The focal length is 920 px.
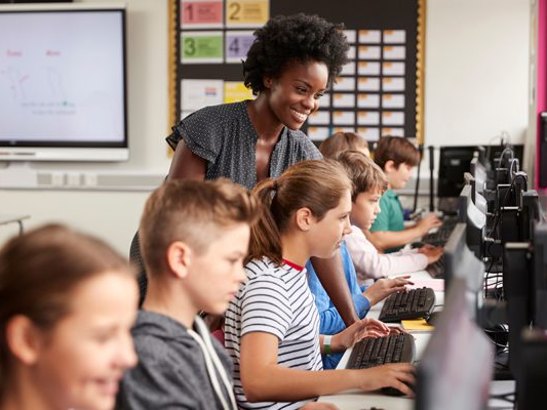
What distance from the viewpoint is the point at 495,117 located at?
5994 millimetres

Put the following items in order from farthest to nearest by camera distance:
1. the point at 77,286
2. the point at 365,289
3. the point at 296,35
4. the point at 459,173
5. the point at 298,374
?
1. the point at 459,173
2. the point at 365,289
3. the point at 296,35
4. the point at 298,374
5. the point at 77,286

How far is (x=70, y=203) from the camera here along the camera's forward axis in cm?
638

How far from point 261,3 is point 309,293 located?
4.30m

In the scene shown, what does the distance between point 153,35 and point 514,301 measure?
4.95 metres

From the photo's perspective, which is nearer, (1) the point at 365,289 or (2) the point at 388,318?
(2) the point at 388,318

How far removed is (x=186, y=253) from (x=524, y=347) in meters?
0.68

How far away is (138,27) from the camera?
20.4ft

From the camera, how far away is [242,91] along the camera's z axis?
245 inches

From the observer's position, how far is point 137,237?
259 centimetres

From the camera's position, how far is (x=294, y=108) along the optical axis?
2.60 meters

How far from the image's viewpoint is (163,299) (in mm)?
1527

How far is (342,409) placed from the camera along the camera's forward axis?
5.87 ft

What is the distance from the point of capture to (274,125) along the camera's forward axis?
2.72m

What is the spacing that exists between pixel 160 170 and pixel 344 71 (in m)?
1.41

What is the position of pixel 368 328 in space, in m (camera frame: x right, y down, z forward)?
(0.24, 0.31, 2.35)

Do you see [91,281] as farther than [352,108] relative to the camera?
No

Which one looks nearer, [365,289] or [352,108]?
[365,289]

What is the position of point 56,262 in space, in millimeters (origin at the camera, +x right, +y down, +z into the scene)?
(-242, 65, 1034)

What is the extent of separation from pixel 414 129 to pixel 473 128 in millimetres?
384

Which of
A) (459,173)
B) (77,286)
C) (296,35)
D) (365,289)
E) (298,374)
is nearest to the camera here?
(77,286)

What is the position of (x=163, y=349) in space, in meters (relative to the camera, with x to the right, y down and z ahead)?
(-0.17, 0.23, 1.47)

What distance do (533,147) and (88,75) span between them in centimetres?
296
